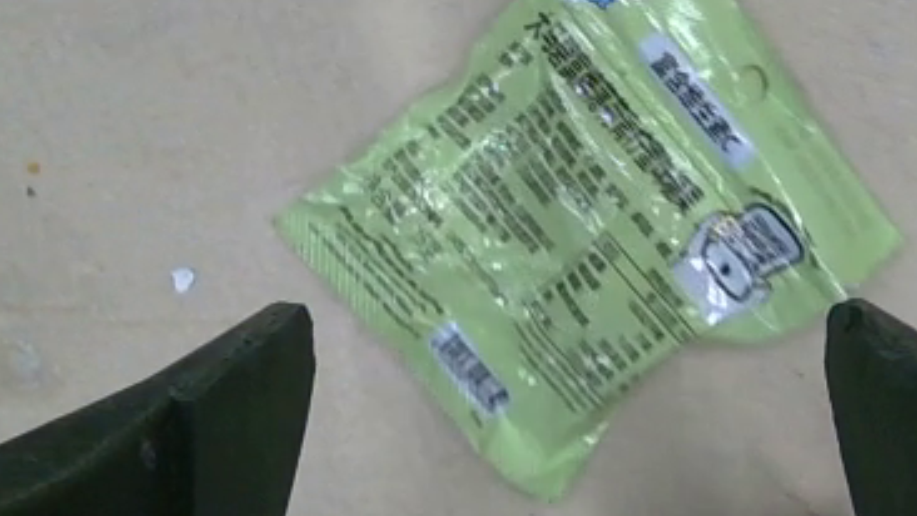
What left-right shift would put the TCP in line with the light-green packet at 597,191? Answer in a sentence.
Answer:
Relative to the jaws, the side-to-side position of the light-green packet at 597,191 is 0.2 in right.
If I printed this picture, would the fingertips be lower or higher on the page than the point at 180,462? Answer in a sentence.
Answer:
In the picture, the fingertips appear higher than the point at 180,462.
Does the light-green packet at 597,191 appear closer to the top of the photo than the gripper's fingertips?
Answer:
Yes.
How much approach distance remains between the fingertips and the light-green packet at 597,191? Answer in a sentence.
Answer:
The forward offset of the light-green packet at 597,191 from the gripper's fingertips along the gripper's pointing direction is 1.9 in.
